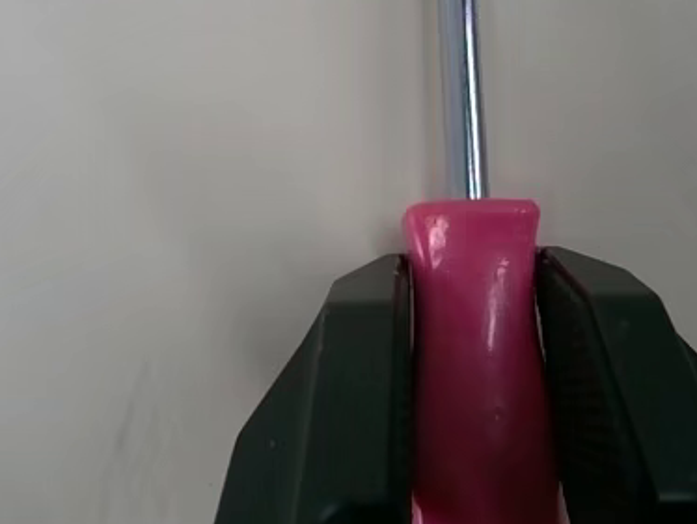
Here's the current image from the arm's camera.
Query: How far back from the lens is the spot at pixel column 403, row 295?
Result: Roughly 8.6 cm.
Query: Could you estimate how far the spot at pixel column 278, row 47 is from the camera?
Result: The spot at pixel column 278, row 47 sits about 10.5 cm away.
Query: What's the depth to the spot at pixel column 112, row 222?
Result: Approximately 10.5 cm.
